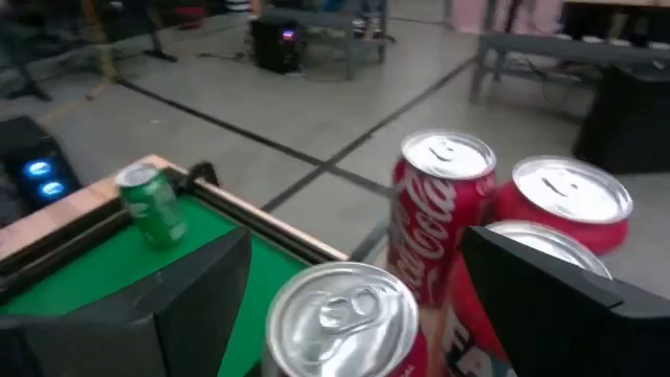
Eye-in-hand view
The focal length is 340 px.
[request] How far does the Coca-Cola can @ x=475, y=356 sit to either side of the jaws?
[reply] right by 50 millimetres
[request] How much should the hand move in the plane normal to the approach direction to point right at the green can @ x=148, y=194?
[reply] left by 264 millimetres, then down by 119 millimetres
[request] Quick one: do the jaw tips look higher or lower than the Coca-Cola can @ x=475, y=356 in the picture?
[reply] higher
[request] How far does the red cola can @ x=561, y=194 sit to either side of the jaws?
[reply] right by 109 millimetres
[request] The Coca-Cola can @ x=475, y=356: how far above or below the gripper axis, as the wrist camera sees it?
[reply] down by 63 millimetres
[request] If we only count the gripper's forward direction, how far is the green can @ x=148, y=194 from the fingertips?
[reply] about 332 millimetres
